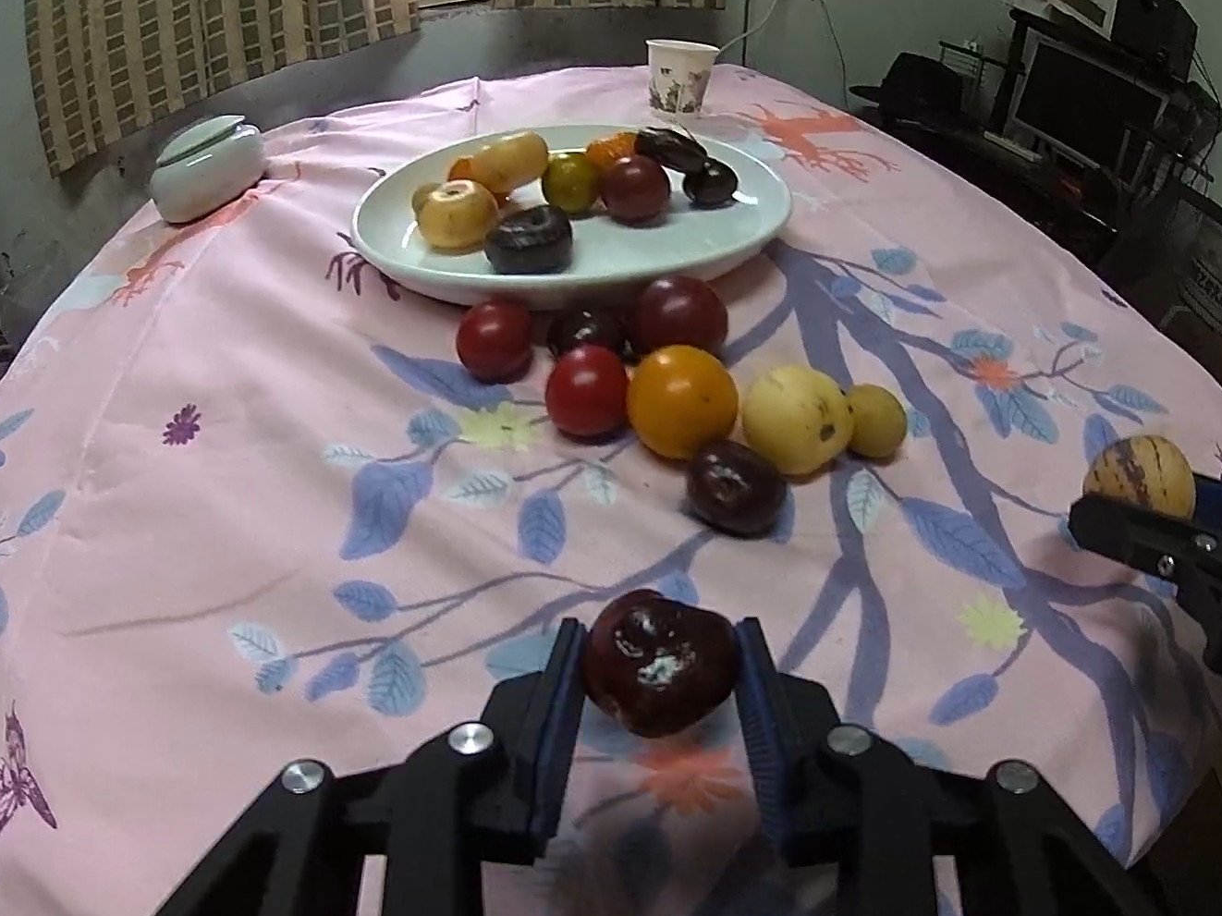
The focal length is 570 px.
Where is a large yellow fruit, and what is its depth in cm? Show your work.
Position in the image: (798, 420)
Edges: (761, 376), (830, 459)
Size in the image = √((830 − 761)² + (459 − 376)²) = 108 px
Real size ≈ 3.6 cm
Distance from the camera = focal length × real size ÷ size in the image = 570 × 3.6 ÷ 108 = 19.0 cm
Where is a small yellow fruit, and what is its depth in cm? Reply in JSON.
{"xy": [880, 424], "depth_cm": 19.2}
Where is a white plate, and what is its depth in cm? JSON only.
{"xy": [690, 240], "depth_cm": 29.8}
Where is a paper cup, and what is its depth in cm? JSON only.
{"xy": [680, 66], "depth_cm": 44.0}
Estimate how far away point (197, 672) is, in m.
0.131
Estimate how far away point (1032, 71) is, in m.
0.944
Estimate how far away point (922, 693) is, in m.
0.141
